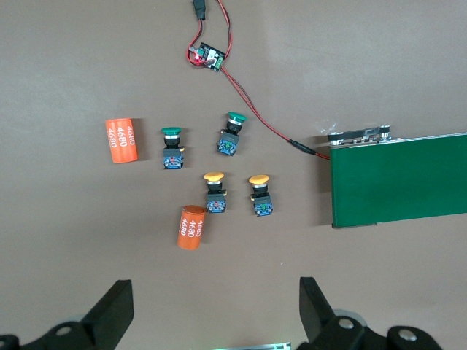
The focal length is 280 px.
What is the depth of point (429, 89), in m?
0.54
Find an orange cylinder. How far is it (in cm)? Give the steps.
Position in the image: (120, 134)
Opposite edges: (118, 118), (125, 162)
Apparent span = sqrt((125 - 118)^2 + (162 - 118)^2) = 45 px
Real span: about 8.0 cm
Distance = focal length * real span / apparent span = 280 * 8.0 / 45 = 49.8 cm
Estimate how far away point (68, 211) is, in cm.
59.1
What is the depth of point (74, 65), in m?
0.53
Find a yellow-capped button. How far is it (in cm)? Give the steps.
Position in the image: (258, 179)
Opposite edges: (249, 181), (268, 178)
Apparent span = sqrt((268 - 249)^2 + (181 - 178)^2) = 19 px
Real span: about 3.7 cm
Distance = focal length * real span / apparent span = 280 * 3.7 / 19 = 54.5 cm
